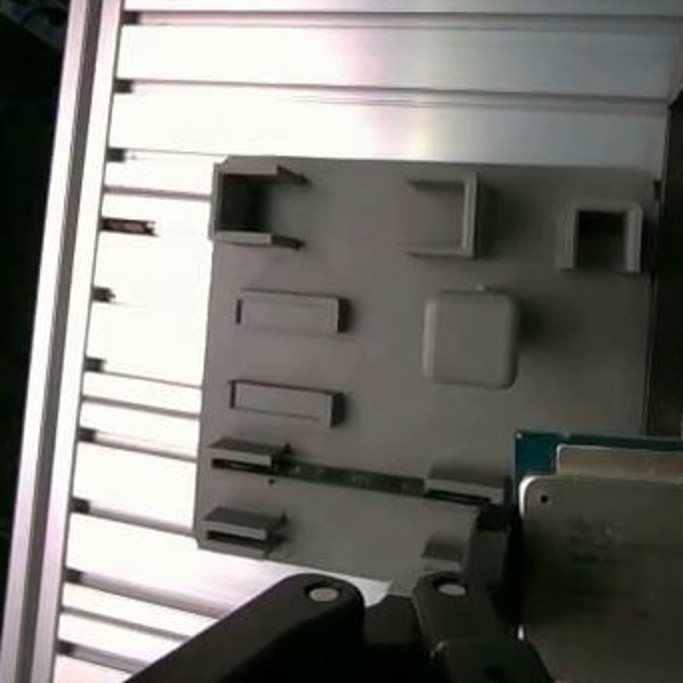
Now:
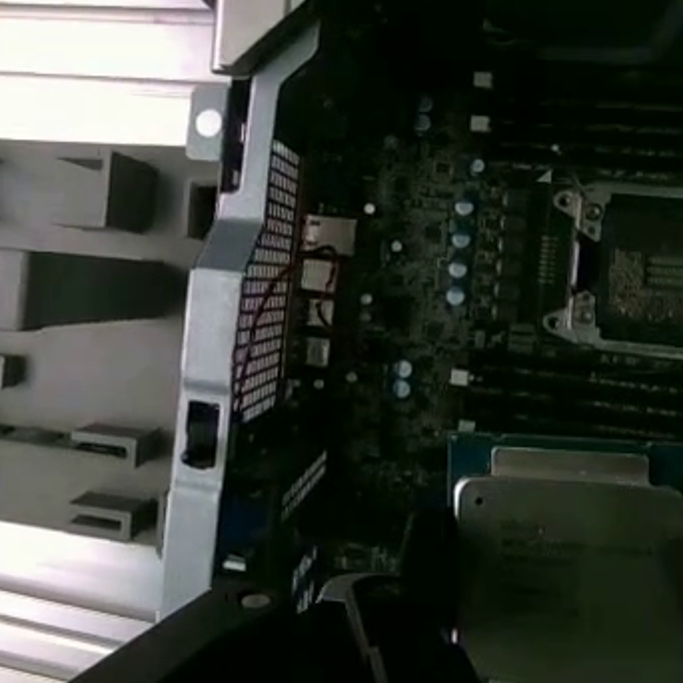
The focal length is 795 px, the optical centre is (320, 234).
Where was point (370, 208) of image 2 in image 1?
out of view
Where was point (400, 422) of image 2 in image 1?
out of view
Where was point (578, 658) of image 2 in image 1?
on the gripper
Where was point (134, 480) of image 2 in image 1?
hidden
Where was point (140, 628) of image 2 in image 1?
out of view
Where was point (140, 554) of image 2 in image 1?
hidden
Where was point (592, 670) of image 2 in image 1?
on the gripper
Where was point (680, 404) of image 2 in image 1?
out of view
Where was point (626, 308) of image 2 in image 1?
out of view
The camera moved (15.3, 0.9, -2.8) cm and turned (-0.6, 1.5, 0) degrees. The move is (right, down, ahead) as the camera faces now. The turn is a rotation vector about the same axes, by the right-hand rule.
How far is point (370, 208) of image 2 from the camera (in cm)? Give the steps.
Match in image 1: out of view, so can't triangulate
Depth: about 35.4 cm
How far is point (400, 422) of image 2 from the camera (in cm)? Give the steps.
Match in image 1: out of view, so can't triangulate
Depth: about 35.7 cm
